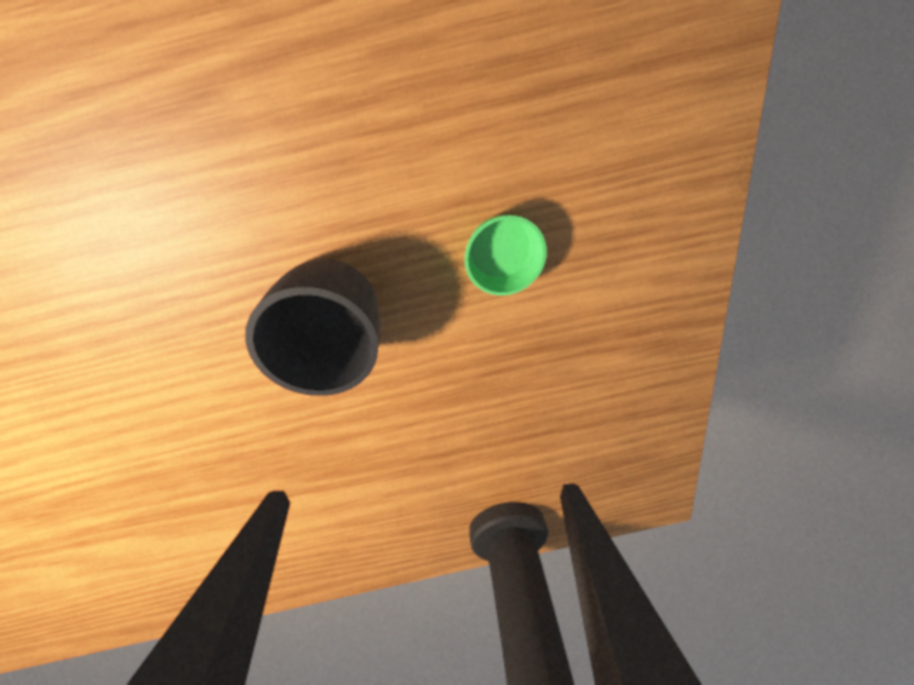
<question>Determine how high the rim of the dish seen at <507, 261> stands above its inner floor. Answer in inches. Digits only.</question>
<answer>0.7</answer>
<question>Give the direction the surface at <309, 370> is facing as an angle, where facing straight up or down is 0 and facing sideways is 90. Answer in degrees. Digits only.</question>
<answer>88</answer>
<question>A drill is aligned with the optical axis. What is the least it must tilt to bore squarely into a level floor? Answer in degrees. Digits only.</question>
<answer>32</answer>
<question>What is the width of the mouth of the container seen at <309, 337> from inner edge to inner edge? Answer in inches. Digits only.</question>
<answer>2.8</answer>
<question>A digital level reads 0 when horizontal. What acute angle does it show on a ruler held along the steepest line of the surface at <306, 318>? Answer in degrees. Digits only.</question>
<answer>0</answer>
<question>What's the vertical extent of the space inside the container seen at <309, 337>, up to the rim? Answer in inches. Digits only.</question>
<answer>2.2</answer>
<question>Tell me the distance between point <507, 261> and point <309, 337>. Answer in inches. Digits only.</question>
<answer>6.4</answer>
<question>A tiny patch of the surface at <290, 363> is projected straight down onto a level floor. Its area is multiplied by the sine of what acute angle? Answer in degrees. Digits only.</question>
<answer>2</answer>
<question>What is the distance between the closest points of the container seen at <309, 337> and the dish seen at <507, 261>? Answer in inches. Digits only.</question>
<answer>2.6</answer>
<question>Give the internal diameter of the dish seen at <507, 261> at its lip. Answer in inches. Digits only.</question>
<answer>2.0</answer>
